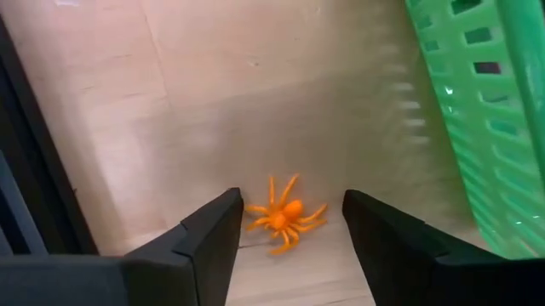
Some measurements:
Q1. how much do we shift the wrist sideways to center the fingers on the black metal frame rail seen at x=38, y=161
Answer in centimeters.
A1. Left by 9.4 centimeters.

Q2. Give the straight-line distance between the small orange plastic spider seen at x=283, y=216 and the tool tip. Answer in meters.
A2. Roughly 0.011 meters.

